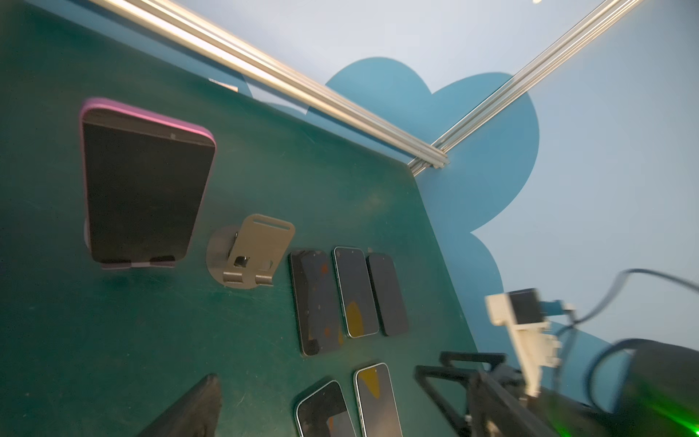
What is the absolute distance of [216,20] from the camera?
0.349m

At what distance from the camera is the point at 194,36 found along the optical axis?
1.078 ft

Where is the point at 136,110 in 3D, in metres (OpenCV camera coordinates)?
(-0.123, -0.073, 0.144)

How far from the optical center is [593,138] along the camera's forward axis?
508 millimetres

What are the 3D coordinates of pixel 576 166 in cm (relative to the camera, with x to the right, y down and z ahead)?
(49.8, -15.4, 52.6)

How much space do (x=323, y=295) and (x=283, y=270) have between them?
2.85 inches

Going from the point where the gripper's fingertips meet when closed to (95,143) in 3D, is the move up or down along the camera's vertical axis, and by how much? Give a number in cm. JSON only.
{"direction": "up", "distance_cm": 10.6}

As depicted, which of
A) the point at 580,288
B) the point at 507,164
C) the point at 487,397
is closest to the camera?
the point at 487,397

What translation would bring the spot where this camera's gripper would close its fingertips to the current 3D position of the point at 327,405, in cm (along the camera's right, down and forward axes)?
(-2.2, 14.7, 22.7)

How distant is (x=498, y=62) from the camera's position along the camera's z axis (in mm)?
537

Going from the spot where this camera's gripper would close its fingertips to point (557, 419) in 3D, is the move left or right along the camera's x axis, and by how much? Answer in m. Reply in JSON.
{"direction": "right", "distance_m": 0.190}

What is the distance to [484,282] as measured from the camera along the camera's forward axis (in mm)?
651

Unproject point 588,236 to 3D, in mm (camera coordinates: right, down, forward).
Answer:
(507, -13, 507)

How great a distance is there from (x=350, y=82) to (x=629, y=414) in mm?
556

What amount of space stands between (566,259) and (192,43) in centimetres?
77.0

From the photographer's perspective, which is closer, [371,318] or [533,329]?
[533,329]

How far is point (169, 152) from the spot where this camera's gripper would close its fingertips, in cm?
17.3

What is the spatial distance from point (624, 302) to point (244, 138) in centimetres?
75.3

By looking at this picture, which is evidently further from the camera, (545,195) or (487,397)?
(545,195)

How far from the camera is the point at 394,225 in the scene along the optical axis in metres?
0.592

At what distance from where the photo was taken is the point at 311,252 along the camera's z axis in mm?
398

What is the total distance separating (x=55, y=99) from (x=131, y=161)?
9.03 inches

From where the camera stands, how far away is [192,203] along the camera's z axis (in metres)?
0.201

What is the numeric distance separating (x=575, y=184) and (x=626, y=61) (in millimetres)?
224

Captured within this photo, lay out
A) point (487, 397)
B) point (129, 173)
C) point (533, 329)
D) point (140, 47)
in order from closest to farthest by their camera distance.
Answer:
point (487, 397)
point (129, 173)
point (533, 329)
point (140, 47)

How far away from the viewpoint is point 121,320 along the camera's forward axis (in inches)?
9.15
